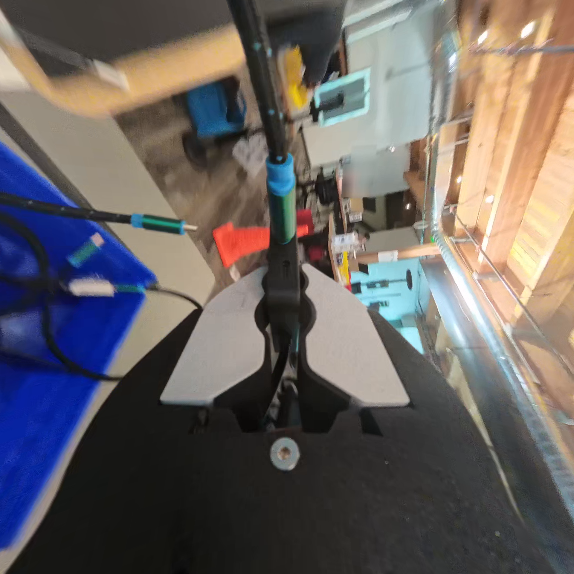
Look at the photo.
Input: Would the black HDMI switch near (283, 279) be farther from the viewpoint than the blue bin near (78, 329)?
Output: no
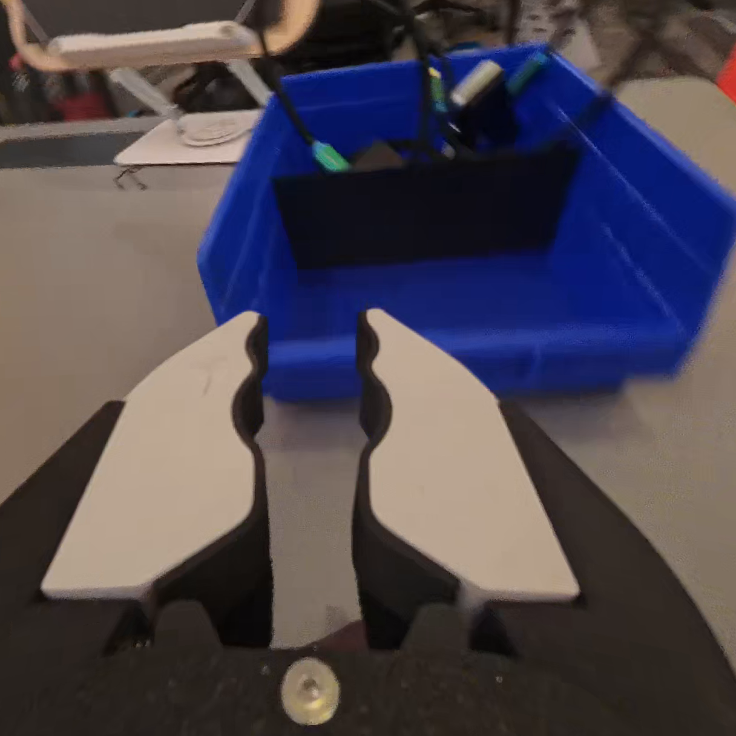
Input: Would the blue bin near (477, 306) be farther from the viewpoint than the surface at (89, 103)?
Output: no
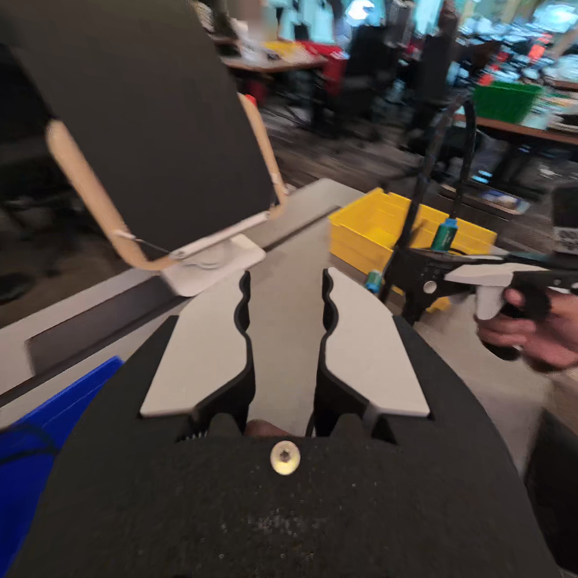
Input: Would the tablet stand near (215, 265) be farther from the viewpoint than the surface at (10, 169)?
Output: no
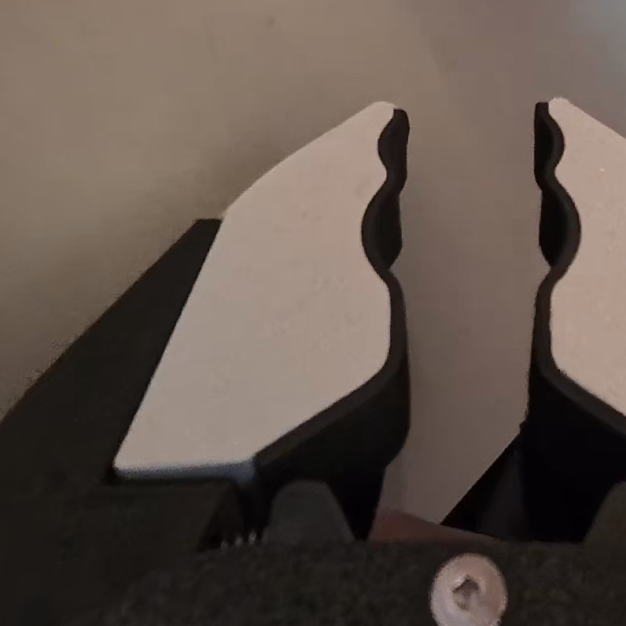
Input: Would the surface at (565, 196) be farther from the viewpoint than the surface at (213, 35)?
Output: no
